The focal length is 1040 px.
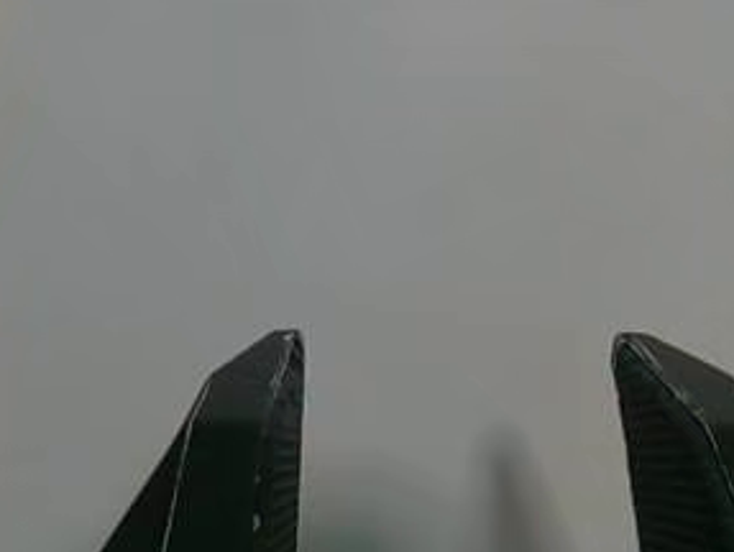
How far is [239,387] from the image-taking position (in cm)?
9.3

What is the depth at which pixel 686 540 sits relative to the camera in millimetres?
85

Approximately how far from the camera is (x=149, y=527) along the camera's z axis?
0.254ft

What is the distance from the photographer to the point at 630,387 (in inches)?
4.00

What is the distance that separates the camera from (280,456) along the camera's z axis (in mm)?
91

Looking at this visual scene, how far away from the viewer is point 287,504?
0.093 metres

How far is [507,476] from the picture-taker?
17.2 cm

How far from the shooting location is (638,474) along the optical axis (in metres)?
0.100
